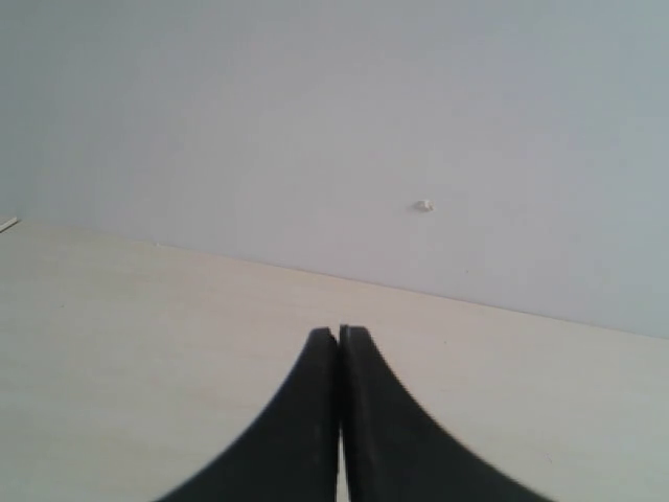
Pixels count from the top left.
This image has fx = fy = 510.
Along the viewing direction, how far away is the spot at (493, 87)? ~0.585 m
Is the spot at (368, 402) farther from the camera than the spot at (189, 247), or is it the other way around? the spot at (189, 247)
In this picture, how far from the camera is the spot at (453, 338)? ~0.616 m
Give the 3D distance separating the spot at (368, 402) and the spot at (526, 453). ~0.437 m
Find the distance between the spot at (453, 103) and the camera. ~0.594 m
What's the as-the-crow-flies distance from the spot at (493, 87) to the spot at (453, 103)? ~0.047 m
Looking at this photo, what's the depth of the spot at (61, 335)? ~0.481 m
